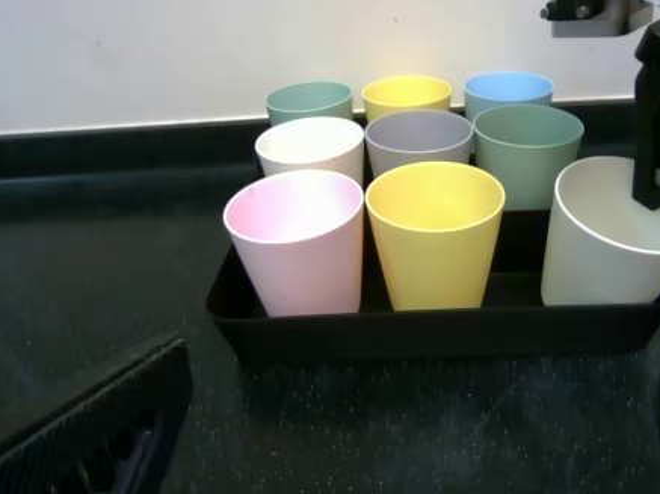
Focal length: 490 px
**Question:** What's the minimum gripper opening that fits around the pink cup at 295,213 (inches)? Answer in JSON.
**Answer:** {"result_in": 2.7}

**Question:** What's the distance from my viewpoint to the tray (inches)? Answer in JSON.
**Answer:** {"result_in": 10.9}

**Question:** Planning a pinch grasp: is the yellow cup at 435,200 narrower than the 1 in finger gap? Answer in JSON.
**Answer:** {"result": false}

